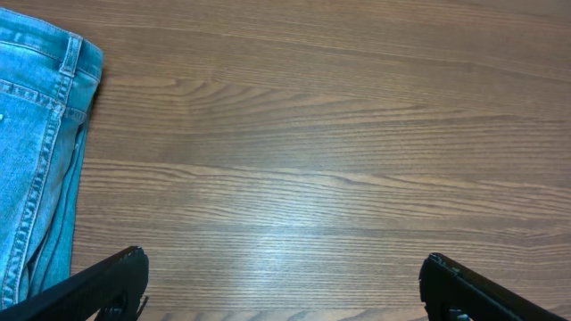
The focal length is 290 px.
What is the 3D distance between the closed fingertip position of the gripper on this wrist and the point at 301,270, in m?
0.252

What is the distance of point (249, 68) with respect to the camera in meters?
0.420

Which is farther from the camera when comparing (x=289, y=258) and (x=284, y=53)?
(x=284, y=53)

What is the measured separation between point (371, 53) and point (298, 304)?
0.391 m

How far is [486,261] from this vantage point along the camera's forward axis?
0.374 metres

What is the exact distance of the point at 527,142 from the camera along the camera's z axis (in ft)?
1.516

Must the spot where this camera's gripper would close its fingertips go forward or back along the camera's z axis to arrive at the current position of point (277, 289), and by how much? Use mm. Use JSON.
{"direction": "forward", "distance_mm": 222}

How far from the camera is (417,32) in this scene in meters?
0.513

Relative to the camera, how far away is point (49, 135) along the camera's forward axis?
278 millimetres

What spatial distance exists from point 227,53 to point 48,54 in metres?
0.209

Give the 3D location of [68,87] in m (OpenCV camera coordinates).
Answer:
(-0.229, -0.077, 0.301)

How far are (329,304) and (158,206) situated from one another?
222 mm

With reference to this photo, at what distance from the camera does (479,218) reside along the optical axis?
15.58 inches

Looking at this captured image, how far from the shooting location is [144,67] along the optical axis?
390 mm

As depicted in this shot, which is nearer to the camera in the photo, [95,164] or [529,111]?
[95,164]

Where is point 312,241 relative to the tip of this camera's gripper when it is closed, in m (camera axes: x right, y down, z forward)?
(0.032, 0.061, 0.249)

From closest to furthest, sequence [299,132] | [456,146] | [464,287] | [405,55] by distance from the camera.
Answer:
[464,287], [299,132], [456,146], [405,55]

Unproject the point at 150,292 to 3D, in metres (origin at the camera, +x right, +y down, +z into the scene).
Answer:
(-0.140, 0.135, 0.295)

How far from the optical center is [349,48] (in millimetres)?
469

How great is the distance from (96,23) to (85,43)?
0.105 meters

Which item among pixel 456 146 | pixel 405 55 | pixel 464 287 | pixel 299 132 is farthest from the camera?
pixel 405 55

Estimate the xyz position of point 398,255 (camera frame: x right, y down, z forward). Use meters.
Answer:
(0.138, 0.116, 0.356)

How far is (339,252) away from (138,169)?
25.6 cm

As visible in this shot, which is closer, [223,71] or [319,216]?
[319,216]

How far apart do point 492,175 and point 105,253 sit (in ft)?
1.696

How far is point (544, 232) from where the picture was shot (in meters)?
0.405

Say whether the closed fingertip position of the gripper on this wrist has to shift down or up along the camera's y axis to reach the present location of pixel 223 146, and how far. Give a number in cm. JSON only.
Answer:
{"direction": "up", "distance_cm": 5.2}
